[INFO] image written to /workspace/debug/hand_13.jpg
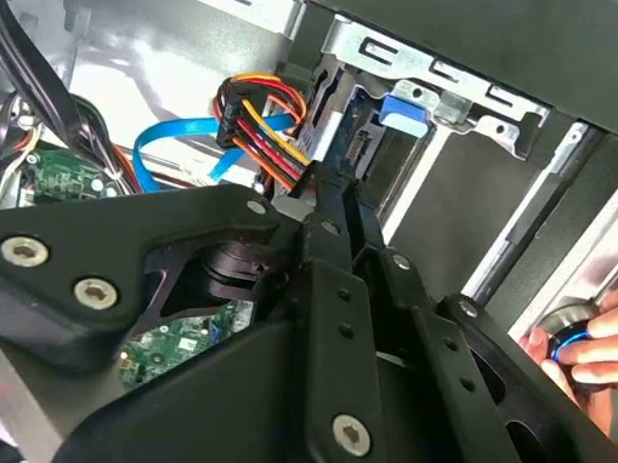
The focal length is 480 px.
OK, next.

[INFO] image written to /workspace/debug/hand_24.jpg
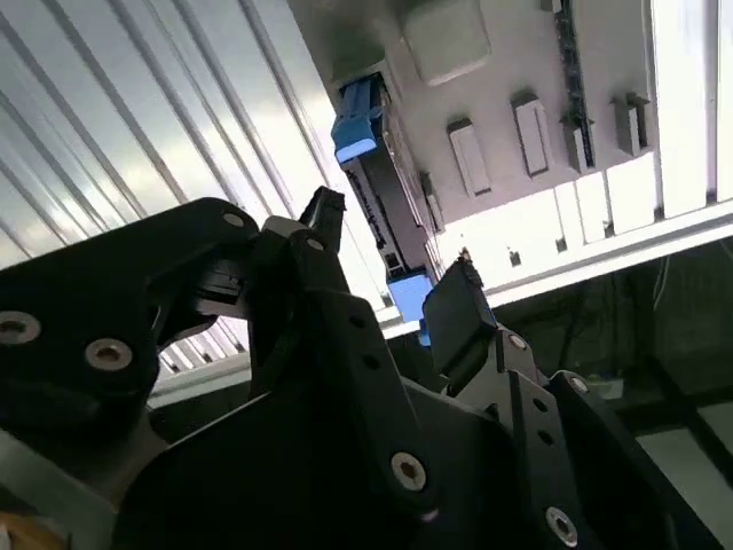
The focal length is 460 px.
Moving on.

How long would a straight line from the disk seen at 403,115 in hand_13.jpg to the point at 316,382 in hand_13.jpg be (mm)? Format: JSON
{"value_mm": 121}
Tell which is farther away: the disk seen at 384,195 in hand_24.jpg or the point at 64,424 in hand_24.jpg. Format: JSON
{"value": "disk seen at 384,195 in hand_24.jpg"}
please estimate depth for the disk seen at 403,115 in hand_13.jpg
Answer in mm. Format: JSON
{"value_mm": 167}
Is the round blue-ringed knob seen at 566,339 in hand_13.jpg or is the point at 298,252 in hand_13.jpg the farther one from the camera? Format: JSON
{"value": "round blue-ringed knob seen at 566,339 in hand_13.jpg"}
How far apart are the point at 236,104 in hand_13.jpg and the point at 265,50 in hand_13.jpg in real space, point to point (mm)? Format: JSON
{"value_mm": 157}
